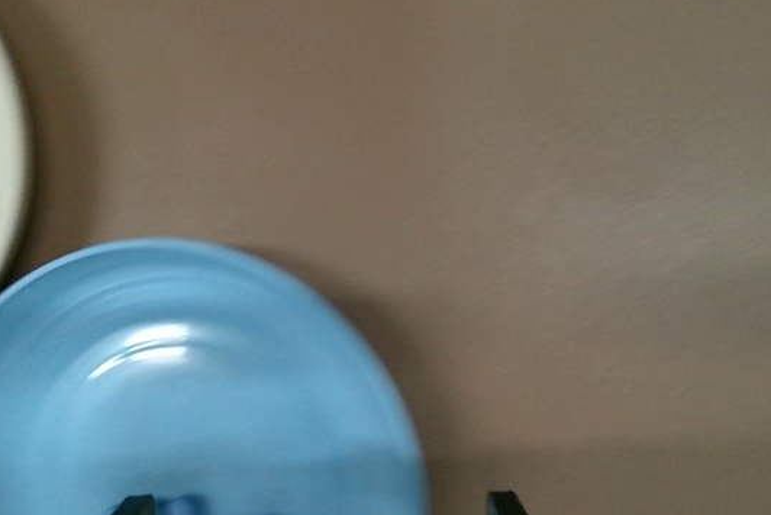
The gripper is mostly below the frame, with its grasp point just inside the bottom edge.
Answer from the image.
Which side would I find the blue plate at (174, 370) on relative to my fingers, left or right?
The blue plate is positioned to the gripper's left.
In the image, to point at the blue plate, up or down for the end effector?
Going by the hand-eye camera, the hand must shift toward the blue plate up.
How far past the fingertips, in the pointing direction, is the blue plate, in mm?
The blue plate lies ahead of the gripper tips, along the gripper axis, by 65 mm.
